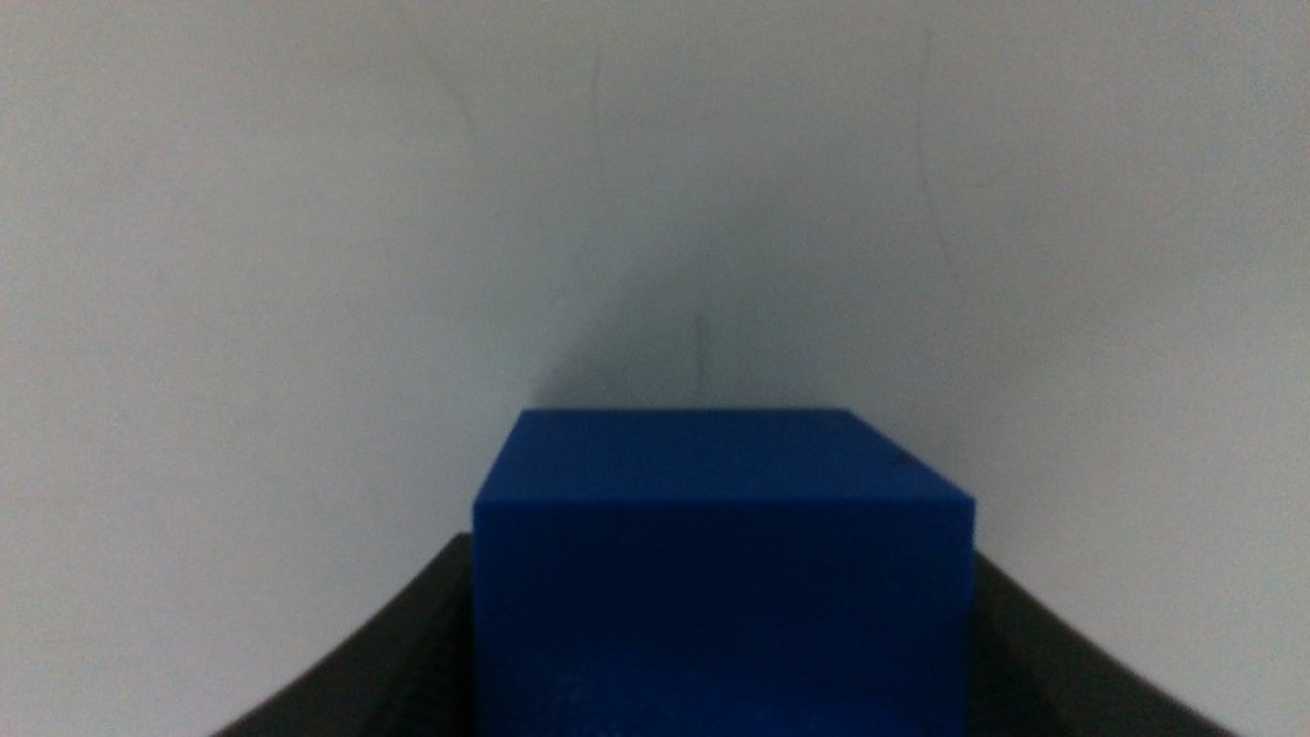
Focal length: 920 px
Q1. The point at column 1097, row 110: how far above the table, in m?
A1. 0.00

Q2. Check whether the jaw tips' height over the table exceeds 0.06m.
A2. no

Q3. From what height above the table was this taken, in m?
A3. 0.14

